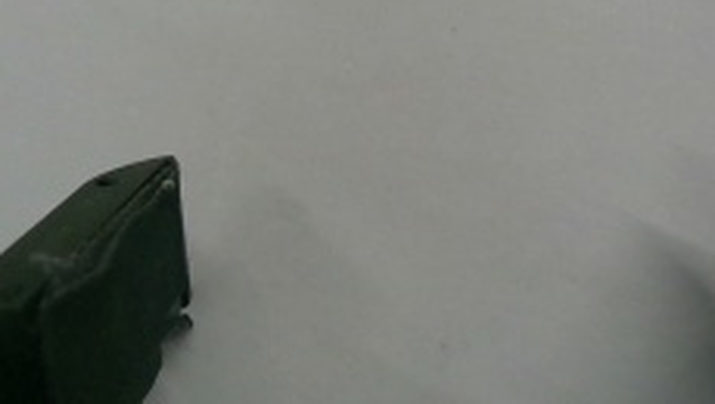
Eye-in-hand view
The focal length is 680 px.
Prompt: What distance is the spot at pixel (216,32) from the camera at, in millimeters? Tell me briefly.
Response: Somewhere near 128 millimeters.

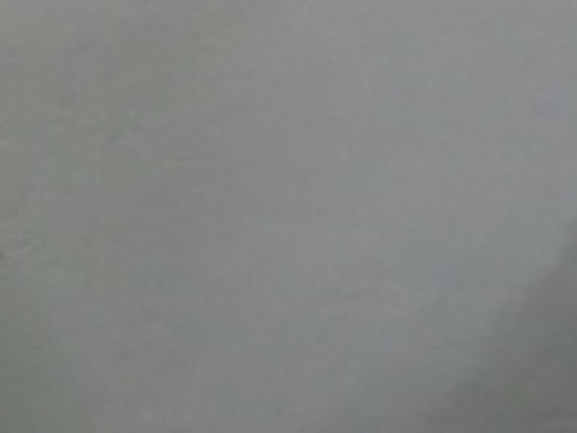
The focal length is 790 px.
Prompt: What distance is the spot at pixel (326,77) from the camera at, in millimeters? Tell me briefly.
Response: Somewhere near 120 millimeters.

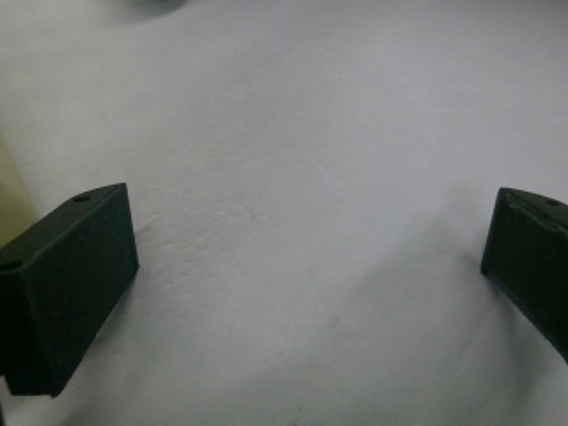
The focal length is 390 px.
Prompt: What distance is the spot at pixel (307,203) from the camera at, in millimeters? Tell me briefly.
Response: Somewhere near 107 millimeters.

